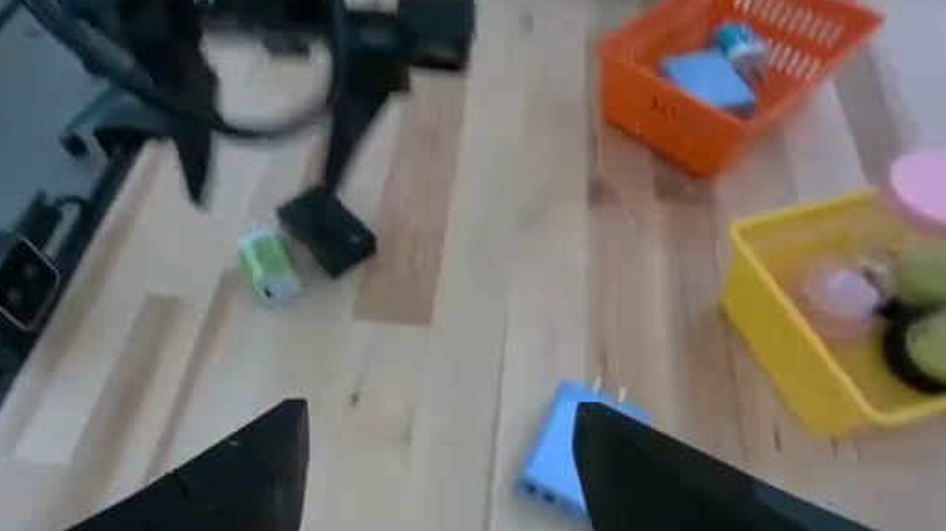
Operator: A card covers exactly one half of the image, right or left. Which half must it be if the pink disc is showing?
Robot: Left
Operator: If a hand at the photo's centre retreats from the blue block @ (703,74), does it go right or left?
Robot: Left
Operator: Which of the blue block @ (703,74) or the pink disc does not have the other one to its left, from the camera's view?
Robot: The blue block
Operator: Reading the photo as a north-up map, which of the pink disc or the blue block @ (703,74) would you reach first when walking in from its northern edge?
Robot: The blue block
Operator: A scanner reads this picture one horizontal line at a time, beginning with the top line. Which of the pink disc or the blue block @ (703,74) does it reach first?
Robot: The blue block
